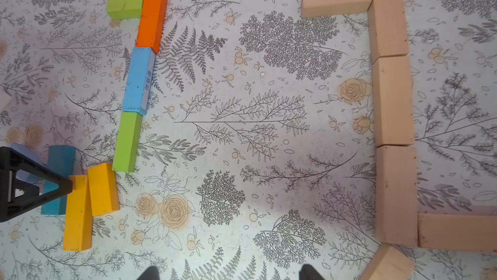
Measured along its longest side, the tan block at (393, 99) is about 8.9 centimeters.
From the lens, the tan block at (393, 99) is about 20.3 centimeters away.
